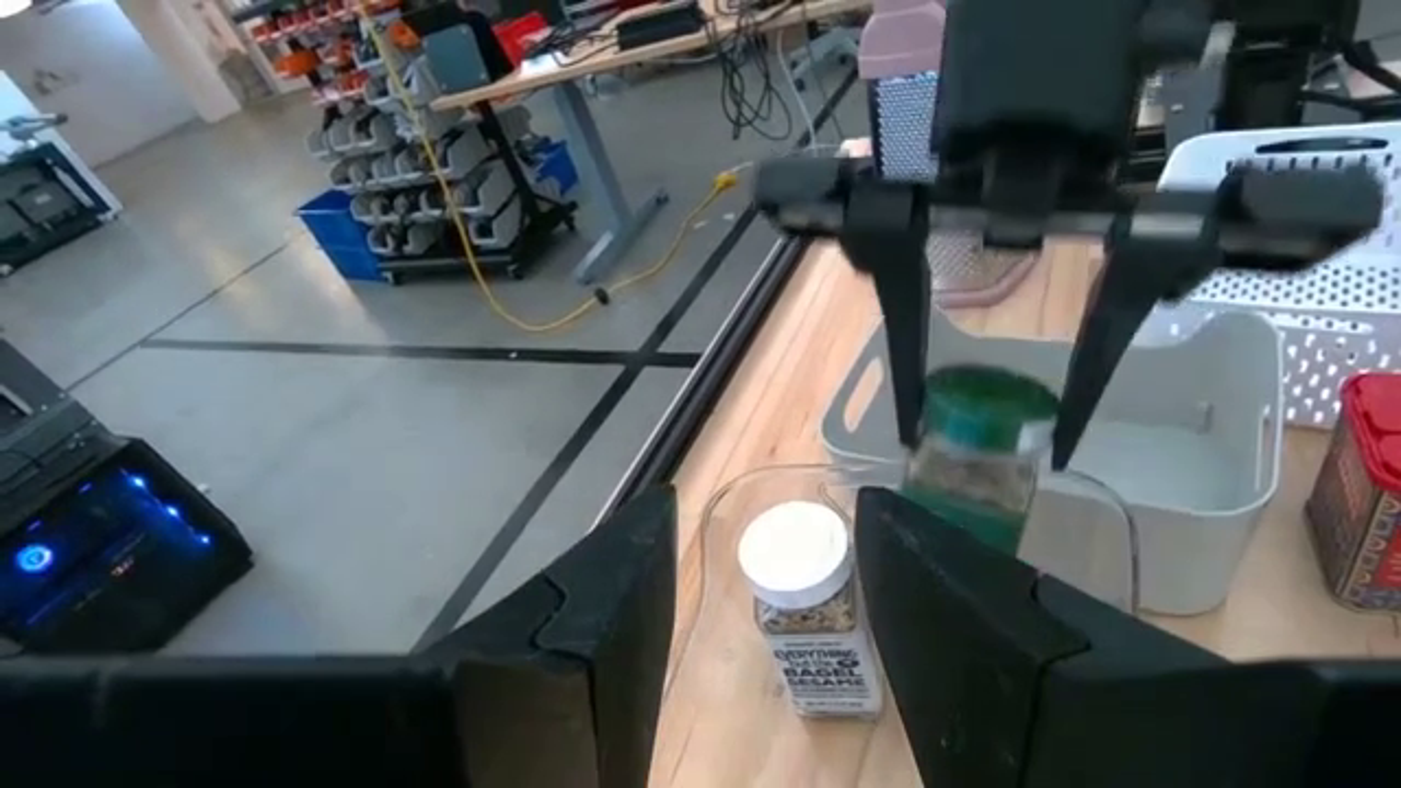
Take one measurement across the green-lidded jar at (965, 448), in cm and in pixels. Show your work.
Physical span ≈ 3.5 cm
Endpoints: (925, 436), (1036, 470)
Apparent span = √((1036 - 925)² + (470 - 436)²) = 116 px
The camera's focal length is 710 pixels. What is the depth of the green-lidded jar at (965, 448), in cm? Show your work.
Distance from the camera = focal length × physical span / apparent span = 710 × 3.5 / 116 = 21.4 cm
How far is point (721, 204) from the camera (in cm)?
306.5
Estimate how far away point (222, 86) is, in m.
5.361
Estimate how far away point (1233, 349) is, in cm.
35.3
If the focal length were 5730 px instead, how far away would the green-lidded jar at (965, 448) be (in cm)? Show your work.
Distance from the camera = focal length × physical span / apparent span = 5730 × 3.5 / 116 = 172.9 cm
